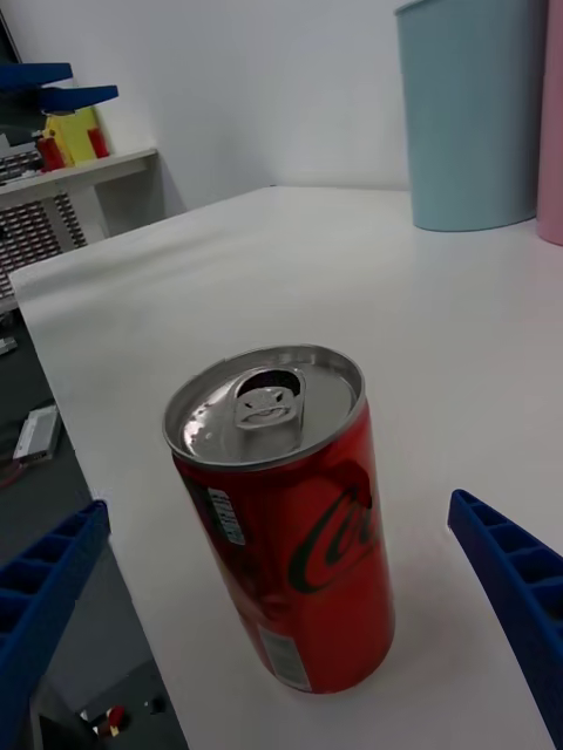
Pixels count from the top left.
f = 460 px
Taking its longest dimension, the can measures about 4 in.
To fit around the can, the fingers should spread 2 in.
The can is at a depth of 4 in.
